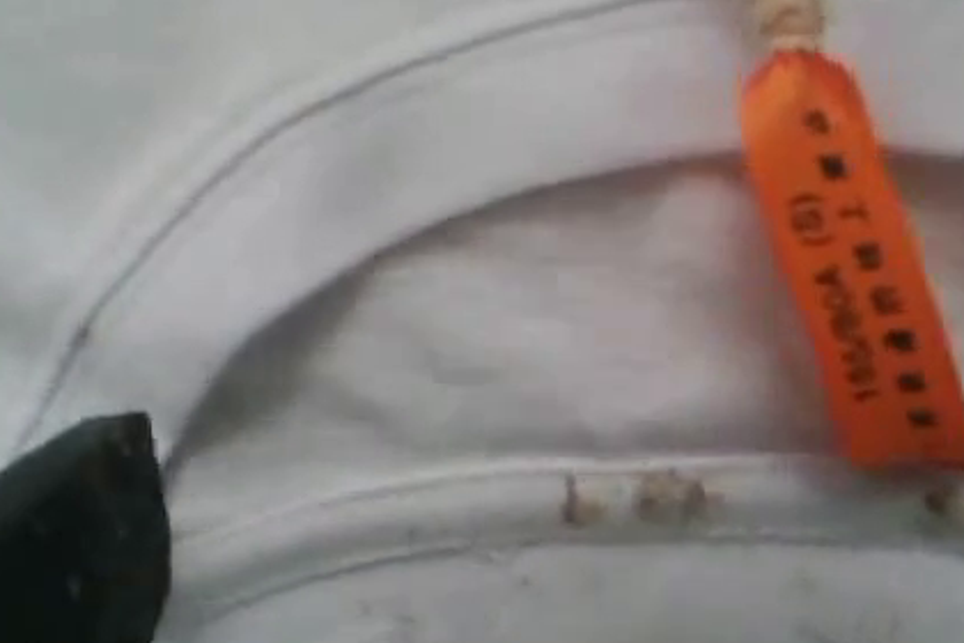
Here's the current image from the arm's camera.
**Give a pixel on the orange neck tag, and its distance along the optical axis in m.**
(854, 260), 0.110 meters

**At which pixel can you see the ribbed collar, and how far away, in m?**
(549, 582), 0.127 meters

